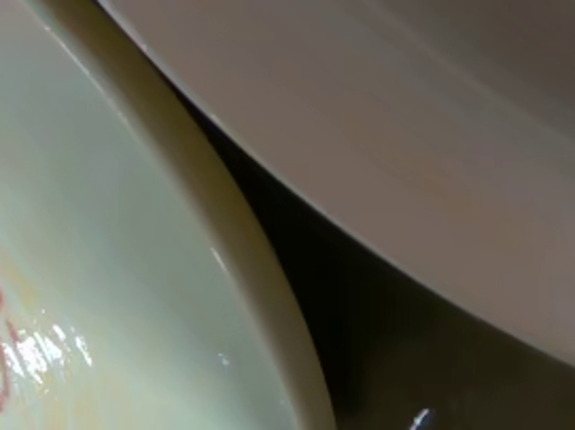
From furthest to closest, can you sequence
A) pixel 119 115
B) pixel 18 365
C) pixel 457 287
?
pixel 18 365, pixel 119 115, pixel 457 287

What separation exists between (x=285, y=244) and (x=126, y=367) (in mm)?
32

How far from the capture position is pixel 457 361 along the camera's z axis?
0.299 feet

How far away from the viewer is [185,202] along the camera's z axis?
0.087m

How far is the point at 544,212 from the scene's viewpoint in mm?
64

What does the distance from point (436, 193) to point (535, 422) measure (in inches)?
1.75

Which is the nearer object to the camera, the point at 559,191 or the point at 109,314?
the point at 559,191

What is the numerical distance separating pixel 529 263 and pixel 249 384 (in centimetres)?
4.8

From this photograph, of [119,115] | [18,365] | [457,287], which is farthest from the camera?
[18,365]

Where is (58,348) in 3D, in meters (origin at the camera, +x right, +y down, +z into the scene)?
(-0.036, 0.021, 0.109)

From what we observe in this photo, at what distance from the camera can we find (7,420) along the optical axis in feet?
0.405

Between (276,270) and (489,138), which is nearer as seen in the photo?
(489,138)

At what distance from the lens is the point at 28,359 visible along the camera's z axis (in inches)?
4.47

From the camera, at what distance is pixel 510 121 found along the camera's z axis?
6.9 centimetres

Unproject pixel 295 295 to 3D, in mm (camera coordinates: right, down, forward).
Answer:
(1, 12, 98)

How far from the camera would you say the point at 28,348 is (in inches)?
4.41

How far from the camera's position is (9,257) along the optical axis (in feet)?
0.343

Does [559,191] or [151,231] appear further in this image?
[151,231]

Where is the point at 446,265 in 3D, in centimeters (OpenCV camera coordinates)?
(1.4, 0.5, 6.0)

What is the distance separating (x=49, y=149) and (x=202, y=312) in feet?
0.095

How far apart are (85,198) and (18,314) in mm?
28

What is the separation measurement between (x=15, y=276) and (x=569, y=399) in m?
0.081

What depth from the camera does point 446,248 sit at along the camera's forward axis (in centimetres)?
6.1
